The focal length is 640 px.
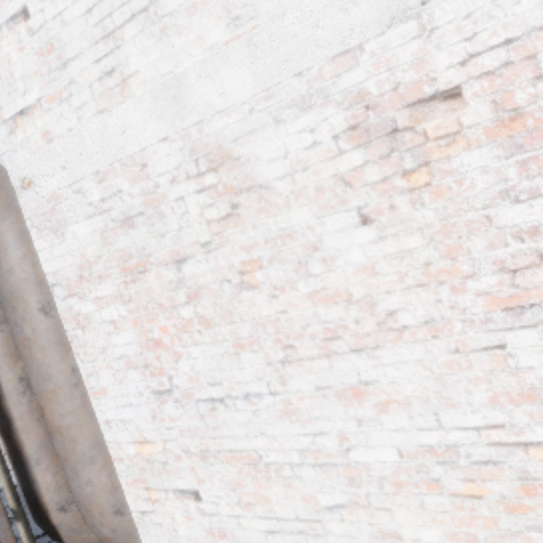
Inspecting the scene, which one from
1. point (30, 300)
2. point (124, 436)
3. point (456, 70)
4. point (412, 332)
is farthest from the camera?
point (30, 300)

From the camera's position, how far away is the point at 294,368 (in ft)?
12.3

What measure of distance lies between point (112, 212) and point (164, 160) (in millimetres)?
592

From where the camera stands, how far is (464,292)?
125 inches

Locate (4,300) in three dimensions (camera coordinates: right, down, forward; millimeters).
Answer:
(-2431, 260, 5508)

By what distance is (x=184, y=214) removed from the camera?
12.7 ft

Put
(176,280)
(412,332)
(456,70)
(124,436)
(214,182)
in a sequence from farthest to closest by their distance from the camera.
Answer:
(124,436), (176,280), (214,182), (412,332), (456,70)

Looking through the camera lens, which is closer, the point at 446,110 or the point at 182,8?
the point at 446,110

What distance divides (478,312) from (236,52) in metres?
1.79

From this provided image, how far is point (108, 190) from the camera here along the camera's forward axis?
162 inches

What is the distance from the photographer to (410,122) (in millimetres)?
3074

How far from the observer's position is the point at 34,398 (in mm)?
6163

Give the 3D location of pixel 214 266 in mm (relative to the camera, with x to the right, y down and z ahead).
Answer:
(-365, -32, 3852)

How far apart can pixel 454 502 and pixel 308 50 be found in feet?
7.97

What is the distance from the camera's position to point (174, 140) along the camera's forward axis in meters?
3.75

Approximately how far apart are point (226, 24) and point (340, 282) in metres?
1.50

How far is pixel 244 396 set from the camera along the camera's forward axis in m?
4.01

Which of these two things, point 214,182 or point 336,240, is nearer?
point 336,240

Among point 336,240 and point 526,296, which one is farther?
point 336,240

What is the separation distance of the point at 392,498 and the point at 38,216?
9.91ft

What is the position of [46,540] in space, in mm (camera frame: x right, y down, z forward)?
(-3487, 4129, 9451)

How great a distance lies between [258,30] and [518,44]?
123 centimetres

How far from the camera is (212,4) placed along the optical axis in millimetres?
3394
